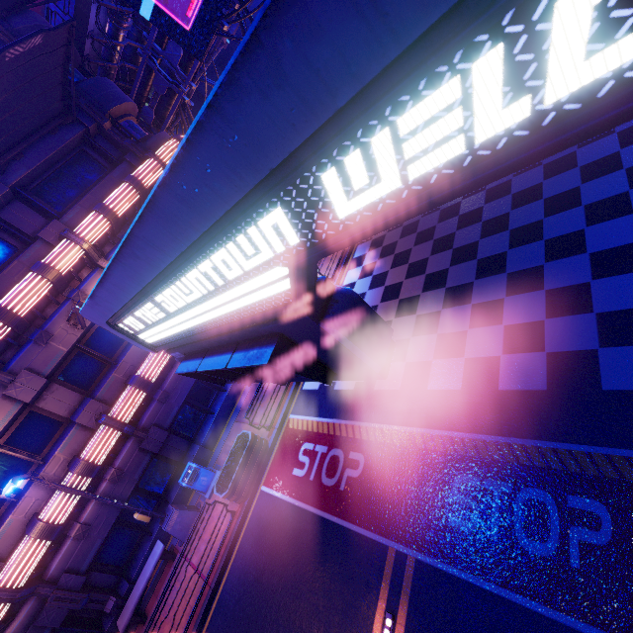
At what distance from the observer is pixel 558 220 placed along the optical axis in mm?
8930

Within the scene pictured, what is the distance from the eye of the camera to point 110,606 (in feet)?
36.0

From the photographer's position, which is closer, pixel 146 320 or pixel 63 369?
pixel 146 320

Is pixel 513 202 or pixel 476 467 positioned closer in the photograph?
pixel 476 467

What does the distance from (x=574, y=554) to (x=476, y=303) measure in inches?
234

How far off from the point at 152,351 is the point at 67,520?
38.0 ft

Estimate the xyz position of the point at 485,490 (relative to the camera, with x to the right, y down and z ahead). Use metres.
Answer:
(3.41, 3.51, 6.40)

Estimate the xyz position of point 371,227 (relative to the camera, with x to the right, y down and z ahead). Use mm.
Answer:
(192, -309, 1105)

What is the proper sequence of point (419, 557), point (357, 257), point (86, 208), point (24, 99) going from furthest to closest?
point (357, 257), point (86, 208), point (24, 99), point (419, 557)

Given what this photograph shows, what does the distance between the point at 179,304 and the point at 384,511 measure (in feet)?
24.7

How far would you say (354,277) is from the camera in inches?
591

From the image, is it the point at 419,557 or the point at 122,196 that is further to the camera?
the point at 122,196

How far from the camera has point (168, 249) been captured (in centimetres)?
166

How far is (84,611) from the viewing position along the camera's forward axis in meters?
11.0

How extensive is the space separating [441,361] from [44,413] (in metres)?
13.6

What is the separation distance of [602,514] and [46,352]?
50.9 ft

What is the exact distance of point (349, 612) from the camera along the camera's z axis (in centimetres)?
682

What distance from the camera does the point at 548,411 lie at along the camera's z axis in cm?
642

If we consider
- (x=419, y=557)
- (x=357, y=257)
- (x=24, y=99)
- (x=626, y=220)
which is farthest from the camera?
(x=357, y=257)

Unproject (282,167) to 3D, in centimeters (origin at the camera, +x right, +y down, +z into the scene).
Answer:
(-11, -48, 103)

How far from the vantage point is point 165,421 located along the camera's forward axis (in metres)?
13.3

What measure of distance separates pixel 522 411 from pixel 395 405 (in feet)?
10.6

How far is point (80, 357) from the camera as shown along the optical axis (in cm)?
1237
